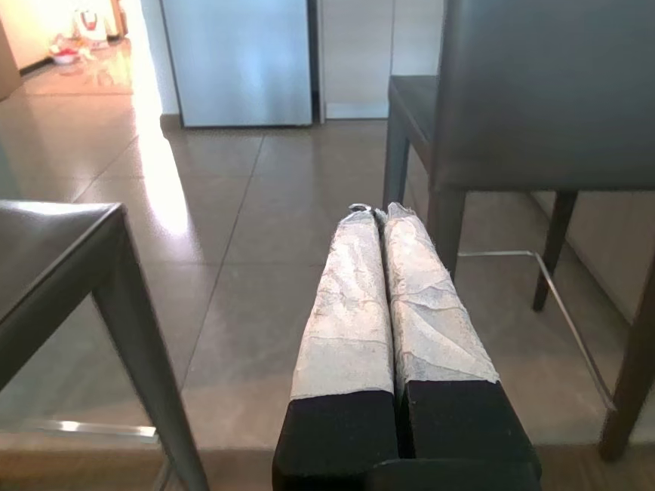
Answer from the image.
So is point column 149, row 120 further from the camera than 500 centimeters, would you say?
no
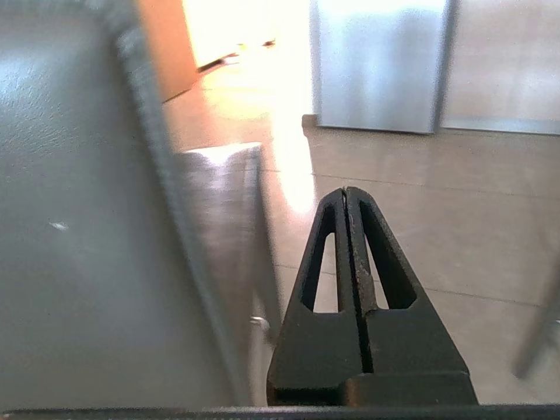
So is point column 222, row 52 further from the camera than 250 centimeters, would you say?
yes
